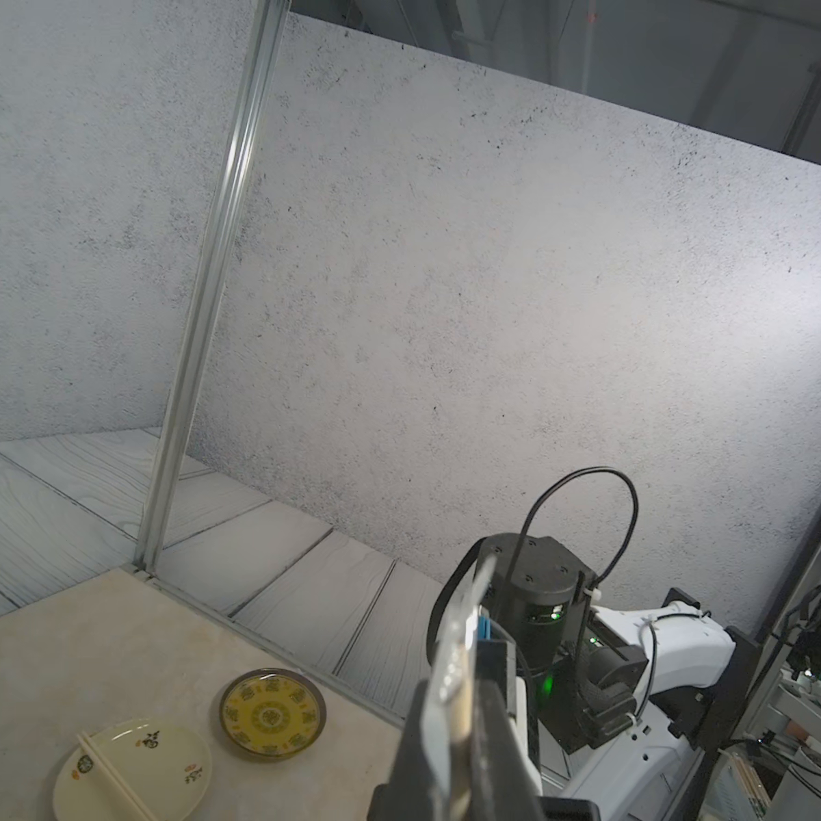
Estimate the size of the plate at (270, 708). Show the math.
Physical size ≈ 14.1 cm
Edge pixels: (227, 735), (318, 690)
Size in the image = √((318 - 227)² + (735 - 690)²) = 102 px
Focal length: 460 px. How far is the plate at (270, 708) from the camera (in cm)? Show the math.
Distance = focal length × physical size / size in the image = 460 × 14.1 / 102 = 63.6 cm
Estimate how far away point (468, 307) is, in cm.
71.7
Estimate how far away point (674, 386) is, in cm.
66.1
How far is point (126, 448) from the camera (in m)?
0.787
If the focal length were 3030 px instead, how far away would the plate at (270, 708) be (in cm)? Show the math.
Distance = focal length × physical size / size in the image = 3030 × 14.1 / 102 = 418.9 cm
